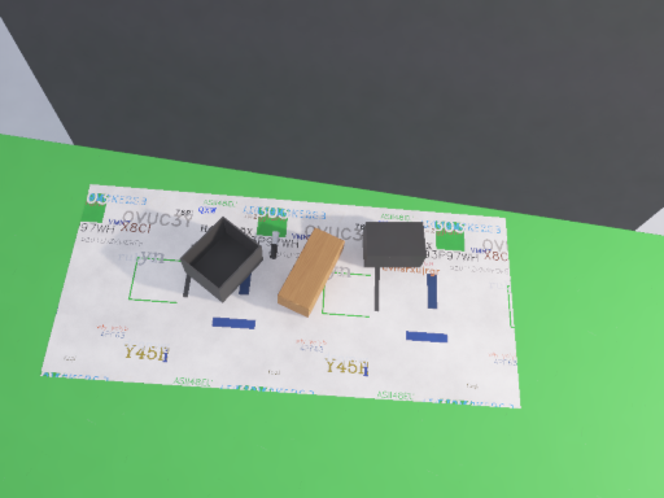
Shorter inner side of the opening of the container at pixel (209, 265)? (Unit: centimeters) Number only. 7.2
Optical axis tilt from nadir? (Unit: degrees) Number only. 25
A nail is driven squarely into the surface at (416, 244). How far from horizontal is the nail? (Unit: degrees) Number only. 90
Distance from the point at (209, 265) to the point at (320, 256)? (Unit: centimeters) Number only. 17.3
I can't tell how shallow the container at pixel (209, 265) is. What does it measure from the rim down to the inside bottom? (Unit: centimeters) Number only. 5.1
